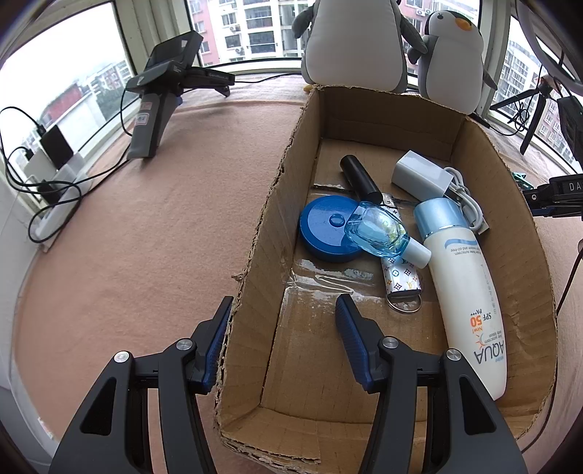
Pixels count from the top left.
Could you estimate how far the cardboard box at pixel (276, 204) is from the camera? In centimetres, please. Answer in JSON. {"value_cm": 10.0}
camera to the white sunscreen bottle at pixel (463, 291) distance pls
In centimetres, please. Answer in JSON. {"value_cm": 9.3}
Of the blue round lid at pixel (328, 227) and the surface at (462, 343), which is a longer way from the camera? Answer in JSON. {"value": "blue round lid at pixel (328, 227)"}
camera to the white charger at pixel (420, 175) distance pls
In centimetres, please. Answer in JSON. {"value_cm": 14.6}
